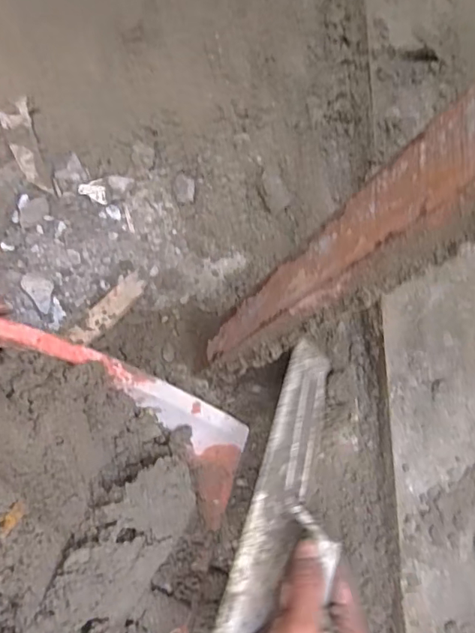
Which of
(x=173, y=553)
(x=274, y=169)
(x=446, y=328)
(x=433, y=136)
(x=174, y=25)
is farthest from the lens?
(x=174, y=25)

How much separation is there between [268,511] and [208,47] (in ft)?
1.780

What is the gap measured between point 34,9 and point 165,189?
0.895ft

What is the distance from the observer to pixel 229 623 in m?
0.390

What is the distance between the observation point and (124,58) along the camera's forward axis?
2.040 ft

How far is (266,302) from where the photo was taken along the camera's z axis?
0.391 m

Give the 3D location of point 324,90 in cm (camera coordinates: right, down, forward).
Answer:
(10.2, -26.4, 60.3)

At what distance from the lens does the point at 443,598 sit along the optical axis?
0.453 m

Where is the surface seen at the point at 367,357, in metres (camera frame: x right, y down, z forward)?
(0.138, 0.044, 0.528)

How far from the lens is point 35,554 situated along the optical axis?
376 mm

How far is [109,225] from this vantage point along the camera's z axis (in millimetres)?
578

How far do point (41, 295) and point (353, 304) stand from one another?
1.188ft

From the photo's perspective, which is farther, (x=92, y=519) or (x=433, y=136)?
(x=92, y=519)

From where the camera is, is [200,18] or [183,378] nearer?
[183,378]

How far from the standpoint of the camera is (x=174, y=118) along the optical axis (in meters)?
0.602

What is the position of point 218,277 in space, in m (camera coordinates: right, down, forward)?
(-0.021, -0.044, 0.577)

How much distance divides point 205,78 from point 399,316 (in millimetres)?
365

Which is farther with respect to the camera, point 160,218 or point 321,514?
point 160,218

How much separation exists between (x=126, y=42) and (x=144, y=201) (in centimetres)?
20.2

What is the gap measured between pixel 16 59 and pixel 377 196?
526 mm

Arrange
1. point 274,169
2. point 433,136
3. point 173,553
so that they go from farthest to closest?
1. point 274,169
2. point 173,553
3. point 433,136

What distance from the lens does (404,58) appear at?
0.594 meters

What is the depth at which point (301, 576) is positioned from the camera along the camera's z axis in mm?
387
